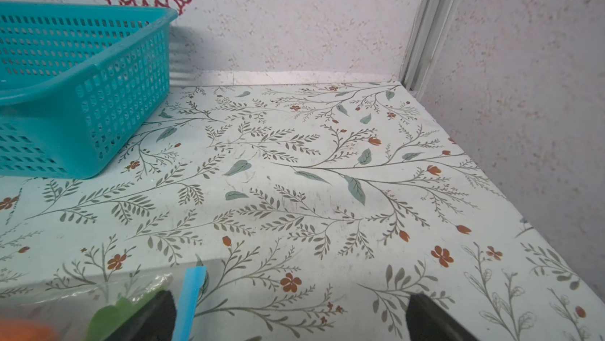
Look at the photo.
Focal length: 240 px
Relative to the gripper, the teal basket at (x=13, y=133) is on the left.
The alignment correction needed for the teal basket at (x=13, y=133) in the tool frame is 22.6 centimetres to the left and 2.2 centimetres up.
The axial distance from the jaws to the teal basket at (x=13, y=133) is 13.0 centimetres.
